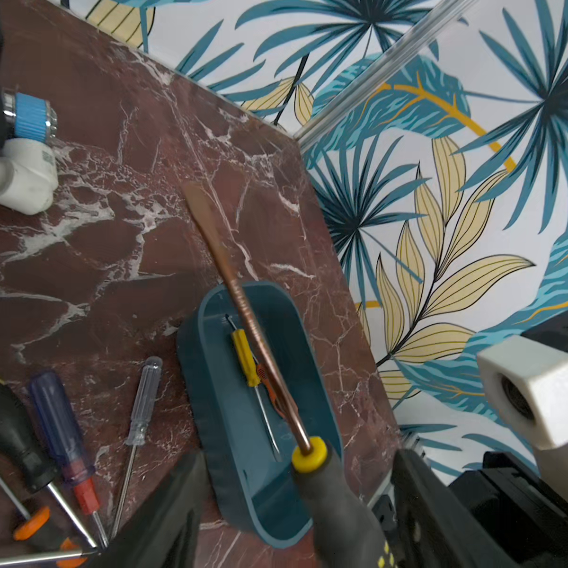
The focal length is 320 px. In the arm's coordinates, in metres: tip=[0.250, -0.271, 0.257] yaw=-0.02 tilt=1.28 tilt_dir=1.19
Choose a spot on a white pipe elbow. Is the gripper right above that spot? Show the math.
White pipe elbow: pixel (20, 180)
Spot straight below the gripper: (30, 505)
Offset right in the picture ≈ -0.103 m
Offset up in the picture ≈ 0.197 m
Picture right, in the arm's axes = (cos(yaw), sin(yaw)) = (cos(-0.02), sin(-0.02)) = (1.000, -0.020)
Picture up, in the arm's axes = (-sin(yaw), cos(yaw)) = (0.020, 1.000)
Move = offset right × picture right + offset up × picture up = -0.103 × (1.000, -0.020) + 0.197 × (0.020, 1.000) = (-0.099, 0.199) m
Target = tip + move = (0.250, -0.271) + (-0.099, 0.199) = (0.151, -0.072) m
Distance to move = √((-0.099)² + 0.199²) = 0.222 m
Lined up (within 0.02 m)? 0.222 ≥ 0.02, so no
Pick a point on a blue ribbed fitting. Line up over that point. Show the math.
Blue ribbed fitting: pixel (33, 116)
Spot straight below the gripper: (30, 505)
Offset right in the picture ≈ -0.123 m
Offset up in the picture ≈ 0.267 m
Picture right, in the arm's axes = (cos(yaw), sin(yaw)) = (cos(-0.02), sin(-0.02)) = (1.000, -0.020)
Picture up, in the arm's axes = (-sin(yaw), cos(yaw)) = (0.020, 1.000)
Move = offset right × picture right + offset up × picture up = -0.123 × (1.000, -0.020) + 0.267 × (0.020, 1.000) = (-0.118, 0.269) m
Target = tip + move = (0.250, -0.271) + (-0.118, 0.269) = (0.132, -0.002) m
Distance to move = √((-0.118)² + 0.269²) = 0.294 m
Lined up before moving (within 0.02 m)? 0.294 ≥ 0.02, so no
